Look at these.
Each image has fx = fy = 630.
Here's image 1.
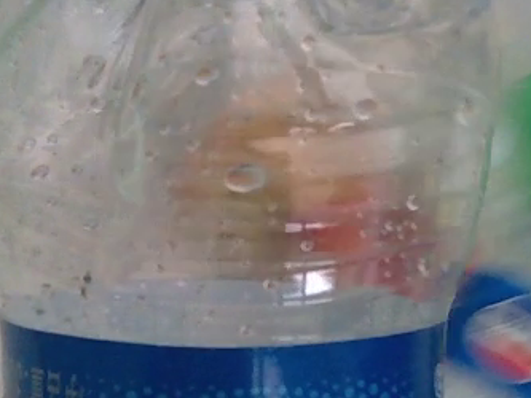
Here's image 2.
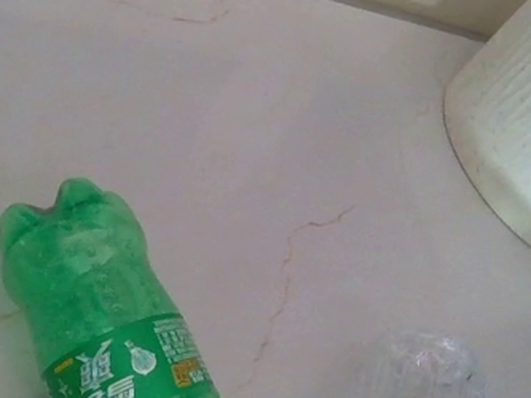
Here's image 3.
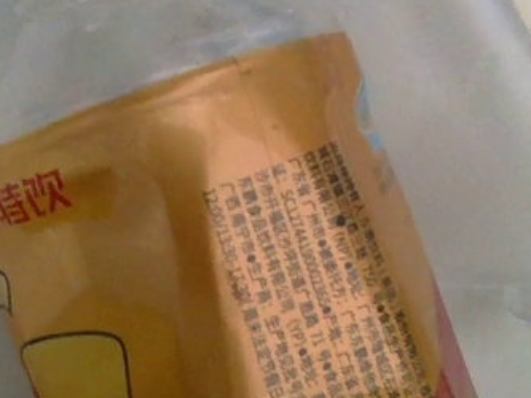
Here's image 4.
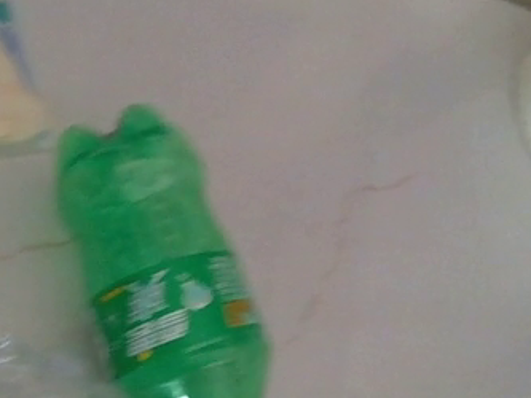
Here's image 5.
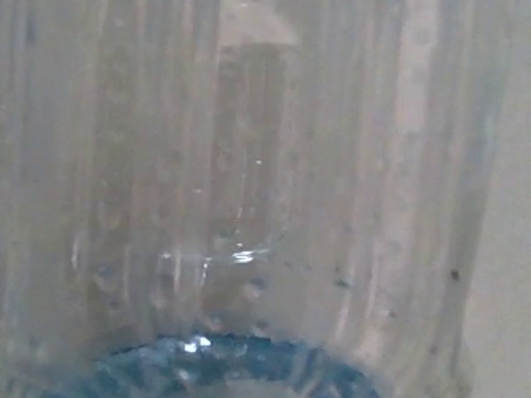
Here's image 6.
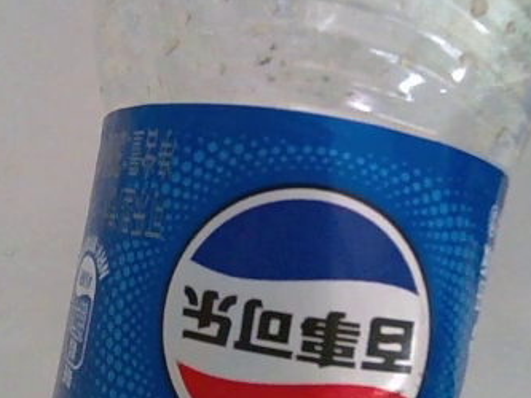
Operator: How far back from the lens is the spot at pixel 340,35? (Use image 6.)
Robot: 71mm
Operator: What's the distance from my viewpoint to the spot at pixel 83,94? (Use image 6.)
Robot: 288mm
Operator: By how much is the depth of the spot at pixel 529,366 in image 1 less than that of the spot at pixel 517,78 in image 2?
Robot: 287mm
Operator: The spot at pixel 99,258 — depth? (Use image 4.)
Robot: 222mm
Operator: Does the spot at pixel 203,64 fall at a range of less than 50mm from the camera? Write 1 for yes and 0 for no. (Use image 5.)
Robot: 0
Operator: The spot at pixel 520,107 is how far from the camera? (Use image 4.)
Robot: 517mm
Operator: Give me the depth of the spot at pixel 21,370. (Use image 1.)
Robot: 60mm
